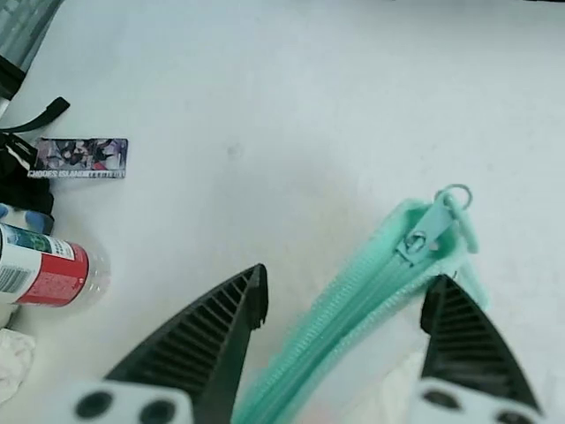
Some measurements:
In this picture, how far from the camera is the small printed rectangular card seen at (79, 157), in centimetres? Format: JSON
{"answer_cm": 44.5}

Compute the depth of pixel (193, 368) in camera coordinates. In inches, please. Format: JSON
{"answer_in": 3.4}

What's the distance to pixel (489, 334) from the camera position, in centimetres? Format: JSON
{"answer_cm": 9.7}

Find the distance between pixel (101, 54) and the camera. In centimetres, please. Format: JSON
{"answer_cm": 48.8}

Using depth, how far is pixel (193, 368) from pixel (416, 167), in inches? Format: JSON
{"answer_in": 11.6}

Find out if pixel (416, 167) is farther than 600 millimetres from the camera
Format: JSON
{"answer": false}

